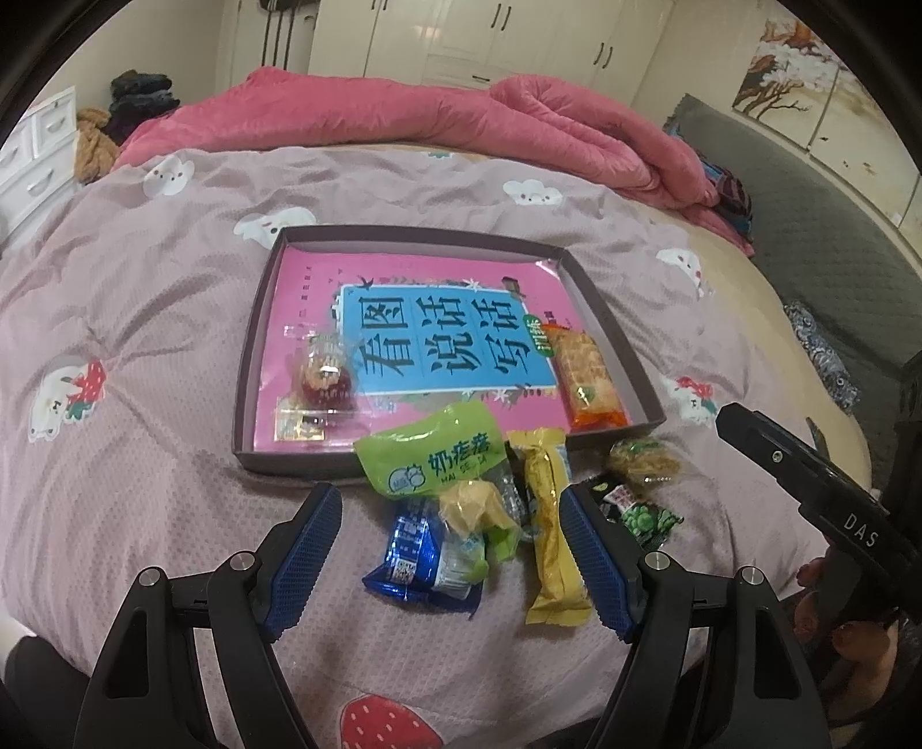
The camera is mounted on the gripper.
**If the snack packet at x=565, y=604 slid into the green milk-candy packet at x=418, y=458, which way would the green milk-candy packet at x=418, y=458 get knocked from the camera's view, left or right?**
left

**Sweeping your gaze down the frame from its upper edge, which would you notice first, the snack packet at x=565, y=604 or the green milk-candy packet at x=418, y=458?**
the green milk-candy packet

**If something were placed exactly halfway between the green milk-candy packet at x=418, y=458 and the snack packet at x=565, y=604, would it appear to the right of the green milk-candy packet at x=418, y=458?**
yes

